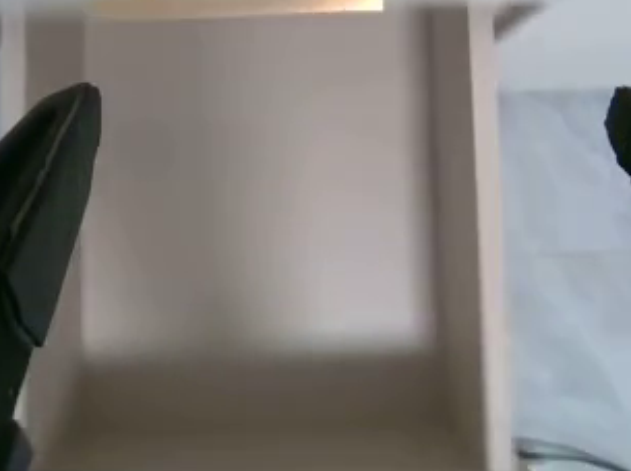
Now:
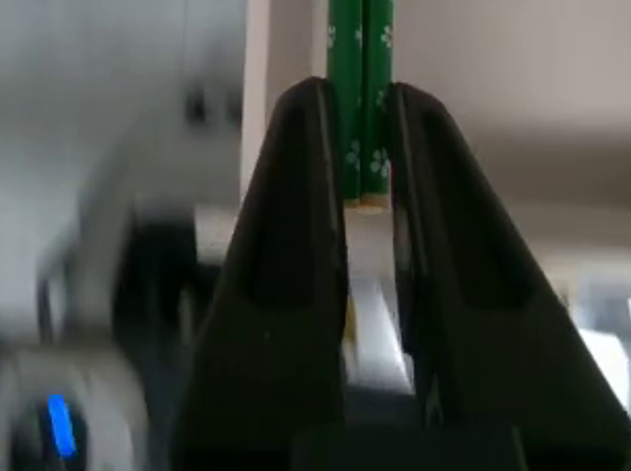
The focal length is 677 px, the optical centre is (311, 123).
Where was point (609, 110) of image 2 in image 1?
[380, 322]
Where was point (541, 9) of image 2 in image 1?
[310, 227]
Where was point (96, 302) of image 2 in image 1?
out of view
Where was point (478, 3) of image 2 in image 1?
[250, 223]
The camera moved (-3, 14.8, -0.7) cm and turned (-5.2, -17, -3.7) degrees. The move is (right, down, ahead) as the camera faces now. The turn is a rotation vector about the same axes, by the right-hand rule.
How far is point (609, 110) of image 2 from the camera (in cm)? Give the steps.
Match in image 1: (380, 322)
Lens distortion: small
Corrected for the turn = (380, 322) rotated by (5.2, 17, 3.7) degrees = (579, 280)
Parallax in y = 280 − 110 = 170 px
Pixels from centre = 280 − 123 = 157 px
Depth = (focal length × move down − pixels from centre × move ahead) / parallax = (677 × 14.8 − 157 × (-0.7)) / 170 = (10019.6 − (-109.9)) / 170 = 10129.5 / 170 = 59.6 cm
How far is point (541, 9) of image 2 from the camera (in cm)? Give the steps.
Match in image 1: (310, 227)
Lens distortion: small
Corrected for the turn = (310, 227) rotated by (5.2, 17, 3.7) degrees = (511, 174)
Parallax in y = 174 − 9 = 165 px
Pixels from centre = 174 − 123 = 51 px
Depth = (focal length × move down − pixels from centre × move ahead) / parallax = (677 × 14.8 − 51 × (-0.7)) / 165 = (10019.6 − (-35.7)) / 165 = 10055.3 / 165 = 60.9 cm
